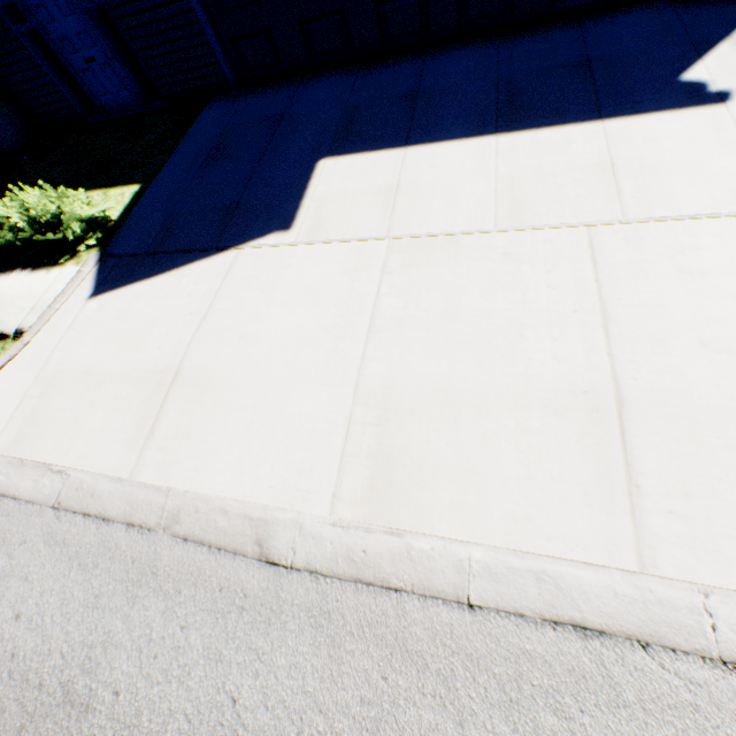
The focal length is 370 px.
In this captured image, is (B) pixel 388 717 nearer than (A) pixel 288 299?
Yes

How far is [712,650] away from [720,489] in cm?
95

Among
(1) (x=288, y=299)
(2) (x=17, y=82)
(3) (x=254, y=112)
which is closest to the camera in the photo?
(1) (x=288, y=299)

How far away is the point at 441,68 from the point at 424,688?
825cm

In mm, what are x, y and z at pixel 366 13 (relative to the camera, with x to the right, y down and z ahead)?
(-31, -6293, 6527)

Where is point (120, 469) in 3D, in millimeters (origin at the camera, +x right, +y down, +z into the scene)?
(-2468, 1013, 3664)

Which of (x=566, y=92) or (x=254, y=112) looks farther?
(x=254, y=112)

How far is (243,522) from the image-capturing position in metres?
3.10

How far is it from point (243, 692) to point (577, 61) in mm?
8353

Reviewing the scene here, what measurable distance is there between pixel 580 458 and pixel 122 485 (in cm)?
406

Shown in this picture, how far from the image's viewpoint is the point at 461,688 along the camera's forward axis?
226 cm

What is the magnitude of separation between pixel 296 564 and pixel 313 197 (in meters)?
4.67

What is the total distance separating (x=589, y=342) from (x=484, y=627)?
2.34m

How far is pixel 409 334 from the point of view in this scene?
11.9ft

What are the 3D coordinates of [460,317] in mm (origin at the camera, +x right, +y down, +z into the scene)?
(904, -488, 3592)

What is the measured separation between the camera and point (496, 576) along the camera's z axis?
250 centimetres

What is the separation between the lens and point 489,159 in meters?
4.79

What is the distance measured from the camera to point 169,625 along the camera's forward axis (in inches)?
112

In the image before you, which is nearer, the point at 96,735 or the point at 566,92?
the point at 96,735

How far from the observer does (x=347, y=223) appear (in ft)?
15.8

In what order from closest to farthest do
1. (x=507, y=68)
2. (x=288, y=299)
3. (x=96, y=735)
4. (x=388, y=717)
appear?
(x=388, y=717) → (x=96, y=735) → (x=288, y=299) → (x=507, y=68)

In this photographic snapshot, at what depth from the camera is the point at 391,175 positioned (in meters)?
5.11

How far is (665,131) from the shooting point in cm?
429
